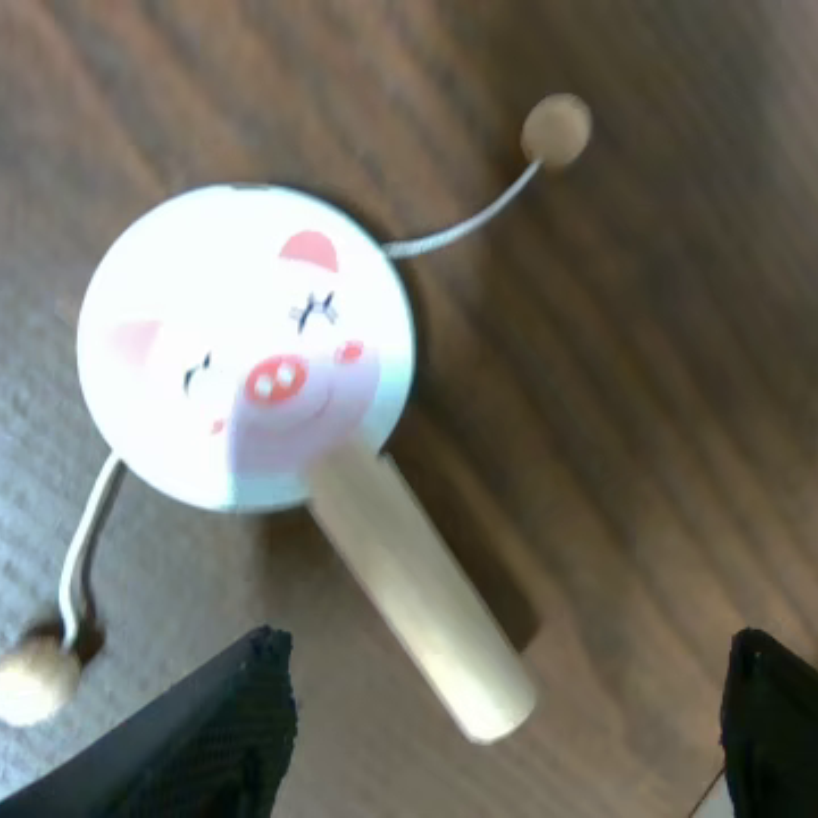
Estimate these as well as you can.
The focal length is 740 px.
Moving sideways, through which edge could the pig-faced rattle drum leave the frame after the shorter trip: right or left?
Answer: left
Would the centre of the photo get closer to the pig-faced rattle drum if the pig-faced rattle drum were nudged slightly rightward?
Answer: yes
